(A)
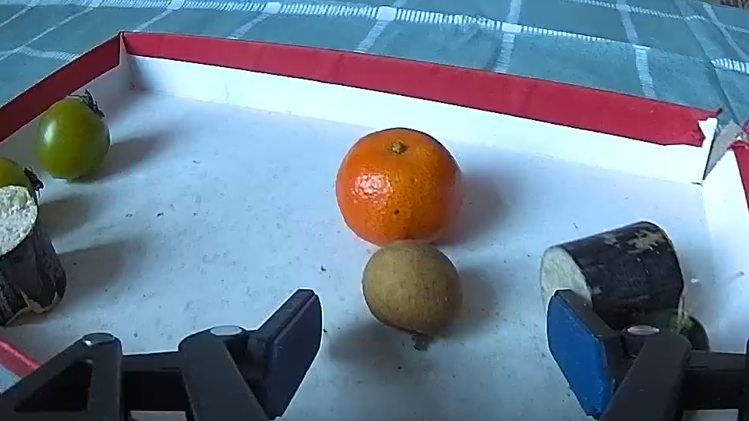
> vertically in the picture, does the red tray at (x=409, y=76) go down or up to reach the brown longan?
Down.
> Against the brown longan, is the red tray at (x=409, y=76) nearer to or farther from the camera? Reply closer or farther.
Farther.
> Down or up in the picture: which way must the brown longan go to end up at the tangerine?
Up.
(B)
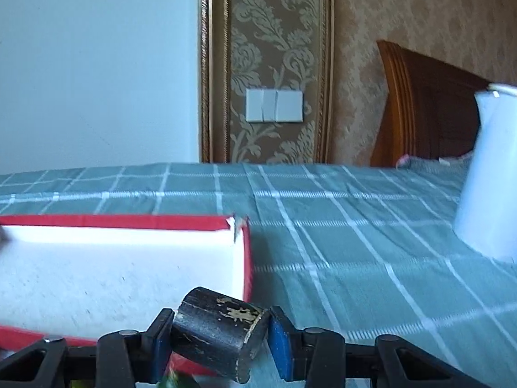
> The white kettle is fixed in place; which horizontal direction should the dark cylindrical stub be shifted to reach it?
Right.
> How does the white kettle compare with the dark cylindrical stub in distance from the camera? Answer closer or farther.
Farther.
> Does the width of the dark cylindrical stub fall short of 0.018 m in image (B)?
No.
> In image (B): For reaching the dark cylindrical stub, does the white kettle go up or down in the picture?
Down.
